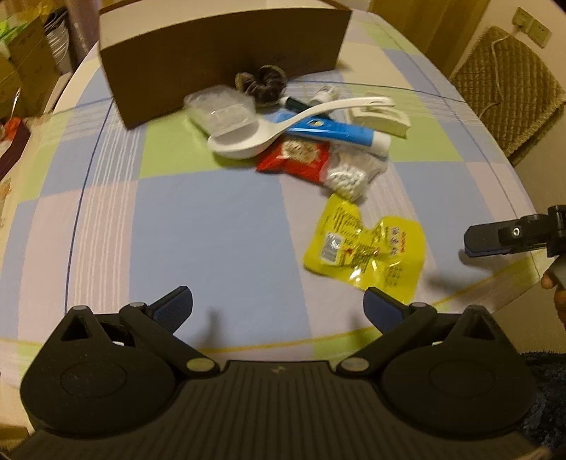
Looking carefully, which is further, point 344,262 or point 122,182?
point 122,182

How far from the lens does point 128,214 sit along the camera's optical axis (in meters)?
0.223

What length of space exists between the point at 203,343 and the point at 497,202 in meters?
0.418

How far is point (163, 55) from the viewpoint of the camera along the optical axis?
218 mm

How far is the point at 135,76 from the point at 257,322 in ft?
0.894

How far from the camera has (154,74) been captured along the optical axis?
0.764ft

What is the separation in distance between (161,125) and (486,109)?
3.272ft

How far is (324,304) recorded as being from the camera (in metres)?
0.205

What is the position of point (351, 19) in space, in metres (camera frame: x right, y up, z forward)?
(0.197, 0.544, 0.522)

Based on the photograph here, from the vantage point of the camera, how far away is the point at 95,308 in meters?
0.178

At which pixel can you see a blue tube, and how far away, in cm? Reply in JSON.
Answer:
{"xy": [329, 131], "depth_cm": 27.4}

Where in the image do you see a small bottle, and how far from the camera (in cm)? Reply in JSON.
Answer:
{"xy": [325, 94], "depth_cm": 30.2}

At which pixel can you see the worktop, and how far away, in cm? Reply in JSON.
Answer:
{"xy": [177, 219], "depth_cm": 22.6}

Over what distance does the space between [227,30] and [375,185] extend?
24.1cm

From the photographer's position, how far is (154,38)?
19.5cm

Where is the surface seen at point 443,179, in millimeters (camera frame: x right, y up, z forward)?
(216, 60, 291)

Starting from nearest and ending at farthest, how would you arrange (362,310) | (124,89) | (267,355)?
(267,355) → (362,310) → (124,89)

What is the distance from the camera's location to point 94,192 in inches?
9.04

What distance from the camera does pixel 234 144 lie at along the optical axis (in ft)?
0.823

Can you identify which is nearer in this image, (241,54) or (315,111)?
(315,111)
